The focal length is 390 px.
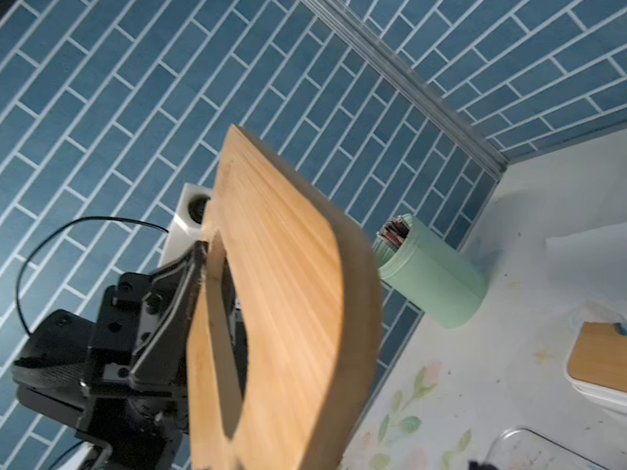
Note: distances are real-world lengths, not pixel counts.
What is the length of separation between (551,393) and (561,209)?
0.273 m

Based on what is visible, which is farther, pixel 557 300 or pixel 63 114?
pixel 63 114

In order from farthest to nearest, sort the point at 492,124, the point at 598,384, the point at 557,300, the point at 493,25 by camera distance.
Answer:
the point at 492,124, the point at 493,25, the point at 557,300, the point at 598,384

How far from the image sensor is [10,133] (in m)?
0.638

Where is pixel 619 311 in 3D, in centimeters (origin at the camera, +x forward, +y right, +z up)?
(25.5, 21.0, -4.9)

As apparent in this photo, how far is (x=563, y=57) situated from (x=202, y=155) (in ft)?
1.916

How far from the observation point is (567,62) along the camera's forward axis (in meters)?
0.562

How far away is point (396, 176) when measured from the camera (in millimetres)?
793

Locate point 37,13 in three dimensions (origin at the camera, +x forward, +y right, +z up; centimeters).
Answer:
(65.0, -42.9, 31.9)

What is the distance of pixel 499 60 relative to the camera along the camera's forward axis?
2.079 feet

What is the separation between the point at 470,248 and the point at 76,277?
0.684 meters

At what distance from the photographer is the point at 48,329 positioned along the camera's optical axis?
28.2 centimetres

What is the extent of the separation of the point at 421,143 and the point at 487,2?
278 mm

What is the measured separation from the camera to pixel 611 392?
0.272 metres

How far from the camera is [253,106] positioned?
730mm

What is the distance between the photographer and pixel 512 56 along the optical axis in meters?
0.612

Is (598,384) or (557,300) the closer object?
(598,384)

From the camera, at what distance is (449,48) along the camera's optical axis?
67.8 centimetres

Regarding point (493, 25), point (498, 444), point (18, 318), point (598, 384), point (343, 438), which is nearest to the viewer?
point (343, 438)

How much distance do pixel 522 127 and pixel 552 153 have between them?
0.274 feet

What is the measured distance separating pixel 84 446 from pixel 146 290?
204mm

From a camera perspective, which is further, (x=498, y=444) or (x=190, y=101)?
(x=190, y=101)

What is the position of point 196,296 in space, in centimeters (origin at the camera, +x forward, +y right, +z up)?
(20.4, -6.0, -3.1)
